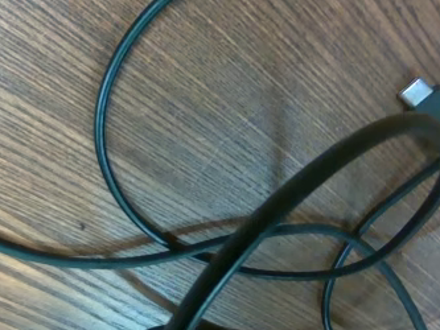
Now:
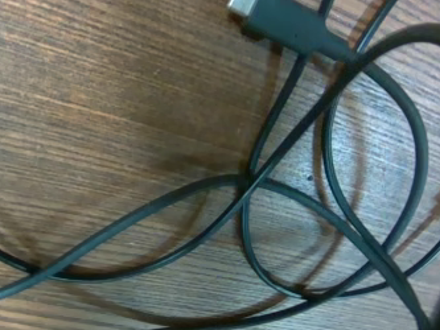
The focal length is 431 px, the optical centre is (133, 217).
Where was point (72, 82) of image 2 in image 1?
[270, 112]
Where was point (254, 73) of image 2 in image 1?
[406, 153]
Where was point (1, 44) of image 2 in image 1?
[235, 60]
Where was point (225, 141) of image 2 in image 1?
[355, 202]
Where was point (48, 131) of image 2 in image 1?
[230, 146]
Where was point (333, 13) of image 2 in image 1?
out of view
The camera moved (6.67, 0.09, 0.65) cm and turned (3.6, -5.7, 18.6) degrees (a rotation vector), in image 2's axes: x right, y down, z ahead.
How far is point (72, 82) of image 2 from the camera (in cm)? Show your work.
In image 1: (270, 112)
Lens distortion: small
Corrected for the turn = (270, 112) rotated by (-3.6, 5.7, -18.6) degrees = (278, 91)
Parallax in x = 278 - 72 = 206 px
Pixels from centre = 278 - 133 = 145 px
Depth = (focal length * move right - pixels from centre * move ahead) / parallax = (431 * 6.67 - 145 * 0.65) / 206 = (2874.77 - 94.25) / 206 = 2780.52 / 206 = 13.5 cm
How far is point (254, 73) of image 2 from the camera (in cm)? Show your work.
In image 1: (406, 153)
Lens distortion: small
Corrected for the turn = (406, 153) rotated by (-3.6, 5.7, -18.6) degrees = (432, 82)
Parallax in x = 432 - 254 = 178 px
Pixels from centre = 432 - 133 = 299 px
Depth = (focal length * move right - pixels from centre * move ahead) / parallax = (431 * 6.67 - 299 * 0.65) / 178 = (2874.77 - 194.35) / 178 = 2680.42 / 178 = 15.1 cm
